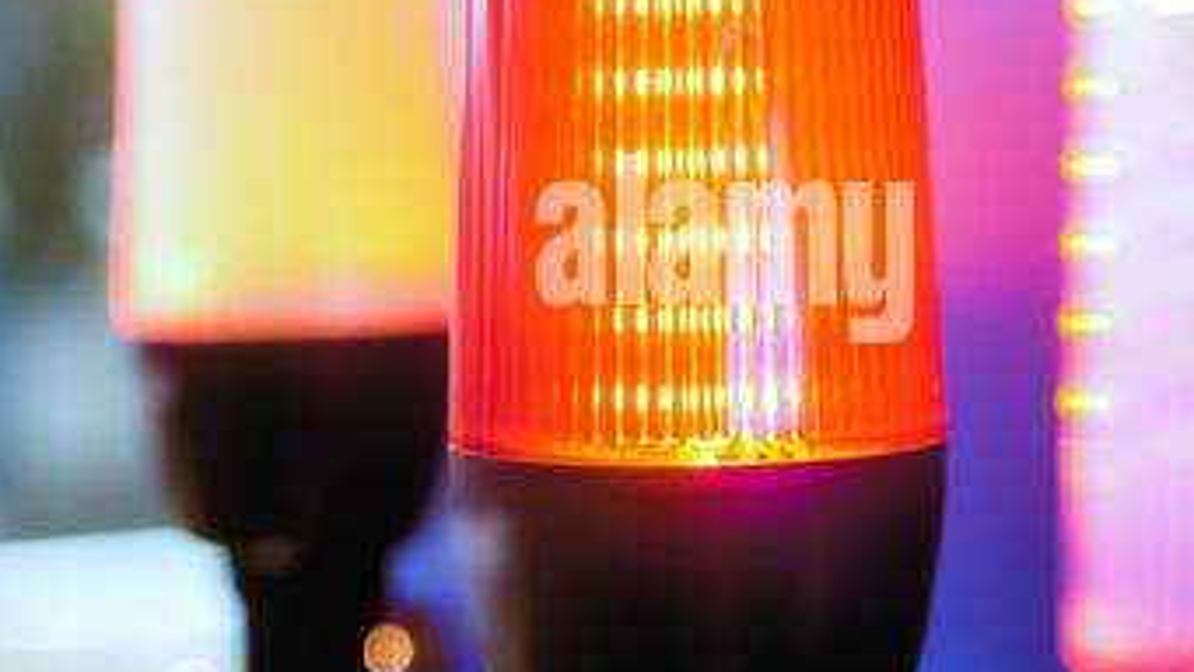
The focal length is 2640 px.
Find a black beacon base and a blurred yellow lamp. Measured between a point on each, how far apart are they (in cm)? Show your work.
Black beacon base: pixel (702, 610), depth ≈ 42.9 cm
Blurred yellow lamp: pixel (292, 278), depth ≈ 48.2 cm
Gap in the image plane ≈ 9.3 cm
Depth gap = 48.2 - 42.9 = 5.3 cm
Total distance = √(gap in the image plane² + depth gap²) = √(9.3² + 5.3²) = 10.7 cm
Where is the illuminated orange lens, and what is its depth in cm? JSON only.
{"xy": [691, 173], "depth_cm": 43.6}
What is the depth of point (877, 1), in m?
0.447
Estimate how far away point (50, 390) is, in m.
0.507
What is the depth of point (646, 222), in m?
0.436
